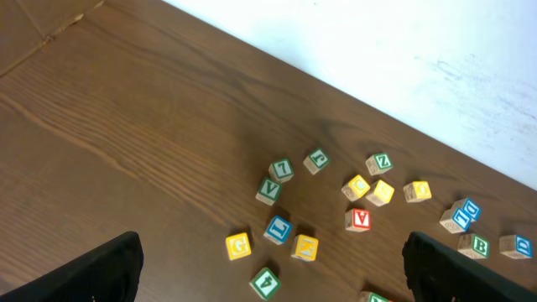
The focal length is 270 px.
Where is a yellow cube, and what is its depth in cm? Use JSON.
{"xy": [237, 242], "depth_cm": 38.2}
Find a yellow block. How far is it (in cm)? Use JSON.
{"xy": [384, 190], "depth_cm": 45.8}
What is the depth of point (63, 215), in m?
0.38
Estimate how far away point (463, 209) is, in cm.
47.0
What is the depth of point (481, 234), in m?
0.49
